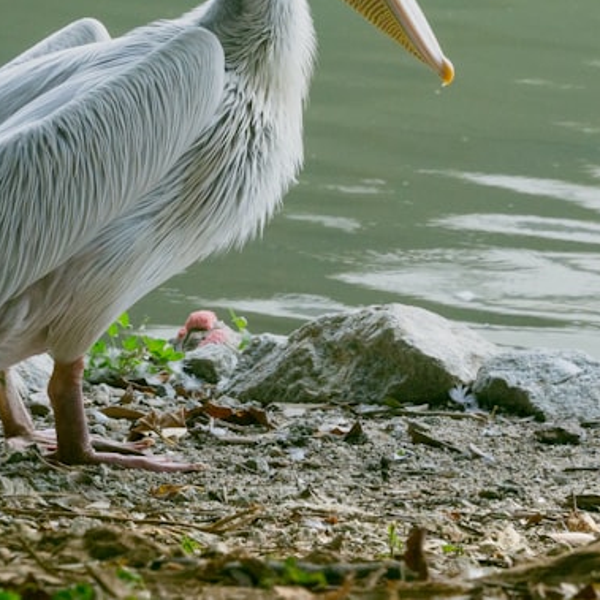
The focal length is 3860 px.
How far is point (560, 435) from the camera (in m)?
8.094
